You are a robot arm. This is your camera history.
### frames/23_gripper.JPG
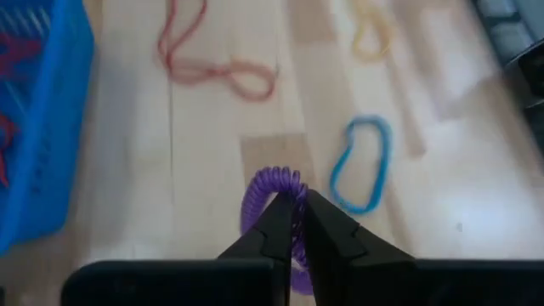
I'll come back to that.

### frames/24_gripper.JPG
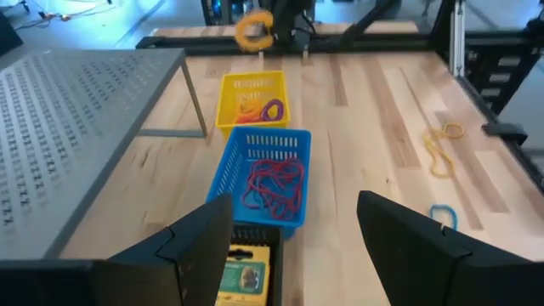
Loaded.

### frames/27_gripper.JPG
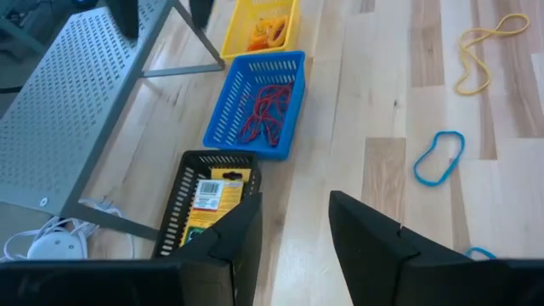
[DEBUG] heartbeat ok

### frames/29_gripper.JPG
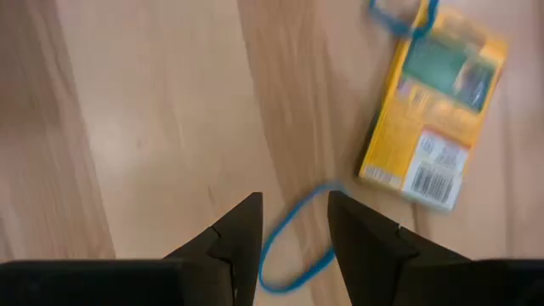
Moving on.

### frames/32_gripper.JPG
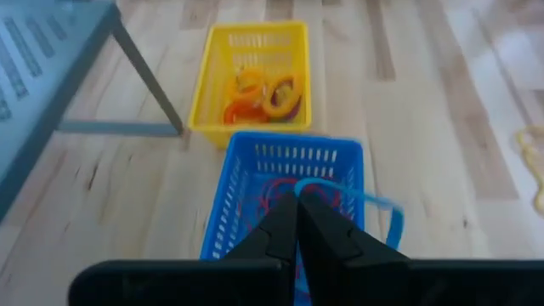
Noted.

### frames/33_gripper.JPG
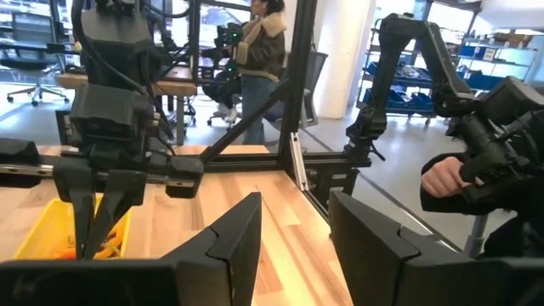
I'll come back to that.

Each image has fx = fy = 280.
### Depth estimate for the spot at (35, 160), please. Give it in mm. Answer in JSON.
{"estimate_mm": 246}

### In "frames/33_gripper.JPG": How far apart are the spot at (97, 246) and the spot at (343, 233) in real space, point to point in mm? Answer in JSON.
{"estimate_mm": 226}

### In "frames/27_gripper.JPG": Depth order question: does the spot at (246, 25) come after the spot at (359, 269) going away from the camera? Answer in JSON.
{"estimate": true}

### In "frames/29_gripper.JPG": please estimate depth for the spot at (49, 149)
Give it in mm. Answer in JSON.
{"estimate_mm": 129}

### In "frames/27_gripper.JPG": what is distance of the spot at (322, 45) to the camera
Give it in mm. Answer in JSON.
{"estimate_mm": 441}

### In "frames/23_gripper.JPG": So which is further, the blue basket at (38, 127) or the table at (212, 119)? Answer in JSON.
{"estimate": "table"}

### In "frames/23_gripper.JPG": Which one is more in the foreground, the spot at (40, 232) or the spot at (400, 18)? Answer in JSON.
{"estimate": "spot at (40, 232)"}

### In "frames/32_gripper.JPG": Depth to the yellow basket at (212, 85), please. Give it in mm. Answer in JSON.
{"estimate_mm": 303}

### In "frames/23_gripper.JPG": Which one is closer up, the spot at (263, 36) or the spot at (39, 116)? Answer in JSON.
{"estimate": "spot at (39, 116)"}

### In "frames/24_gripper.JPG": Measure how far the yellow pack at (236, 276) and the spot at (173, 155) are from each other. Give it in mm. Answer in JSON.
{"estimate_mm": 237}

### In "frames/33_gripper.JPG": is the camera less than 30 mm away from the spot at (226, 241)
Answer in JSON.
{"estimate": false}

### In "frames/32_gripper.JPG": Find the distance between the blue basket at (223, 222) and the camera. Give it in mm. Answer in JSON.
{"estimate_mm": 225}

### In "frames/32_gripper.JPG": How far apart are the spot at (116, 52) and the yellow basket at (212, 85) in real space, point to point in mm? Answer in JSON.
{"estimate_mm": 206}

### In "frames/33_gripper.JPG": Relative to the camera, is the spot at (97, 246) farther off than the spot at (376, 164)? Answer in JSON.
{"estimate": false}

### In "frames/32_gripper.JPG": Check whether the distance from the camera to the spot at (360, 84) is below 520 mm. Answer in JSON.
{"estimate": true}

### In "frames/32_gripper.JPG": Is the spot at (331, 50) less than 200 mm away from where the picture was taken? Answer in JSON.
{"estimate": false}

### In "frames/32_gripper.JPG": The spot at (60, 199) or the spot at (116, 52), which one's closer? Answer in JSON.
{"estimate": "spot at (60, 199)"}

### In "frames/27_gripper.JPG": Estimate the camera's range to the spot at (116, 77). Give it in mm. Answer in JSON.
{"estimate_mm": 328}

